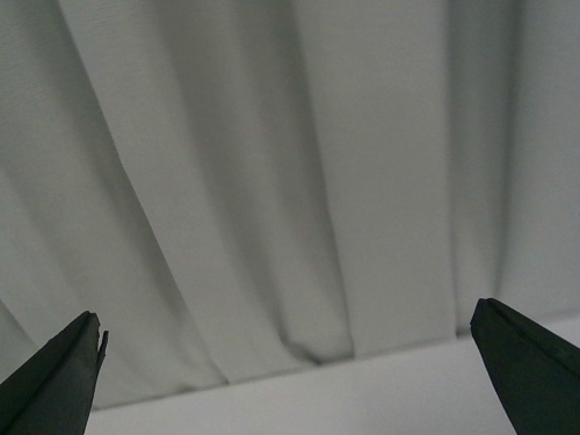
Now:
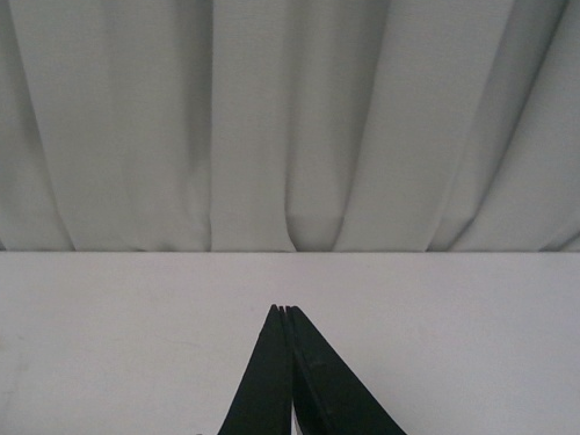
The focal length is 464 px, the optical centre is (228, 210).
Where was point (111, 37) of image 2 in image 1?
[55, 243]
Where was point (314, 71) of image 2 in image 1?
[265, 214]
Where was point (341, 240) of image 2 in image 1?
[358, 348]
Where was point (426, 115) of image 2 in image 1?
[397, 227]
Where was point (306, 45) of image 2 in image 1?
[247, 195]
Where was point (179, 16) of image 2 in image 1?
[112, 206]
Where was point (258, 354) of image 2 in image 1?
on the gripper
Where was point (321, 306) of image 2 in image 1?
[350, 433]
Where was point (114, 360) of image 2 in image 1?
out of view
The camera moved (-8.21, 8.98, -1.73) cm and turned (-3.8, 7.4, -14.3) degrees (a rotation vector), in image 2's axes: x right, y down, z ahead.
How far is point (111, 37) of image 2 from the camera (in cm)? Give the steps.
Match in image 1: (55, 243)
Lens distortion: small
Corrected for the turn = (55, 243) rotated by (3.8, -7.4, 14.3) degrees = (-16, 159)
Disparity in x = -16 - 111 = -127 px
Pixels from centre = -16 - 228 = -244 px
Depth = (focal length * move right - pixels from centre * move ahead) / disparity = (464 * (-8.21) - (-244) * (-1.73)) / (-127) = (-3809.44 - 422.12) / (-127) = -4231.56 / (-127) = 33.3 cm
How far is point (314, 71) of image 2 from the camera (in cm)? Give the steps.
Match in image 1: (265, 214)
Lens distortion: small
Corrected for the turn = (265, 214) rotated by (3.8, -7.4, 14.3) degrees = (207, 185)
Disparity in y = 185 - 71 = 114 px
Pixels from centre = 185 - 210 = -25 px
Depth = (focal length * move down - pixels from centre * move ahead) / disparity = (464 * 8.98 - (-25) * (-1.73)) / 114 = (4166.72 - 43.25) / 114 = 4123.47 / 114 = 36.2 cm
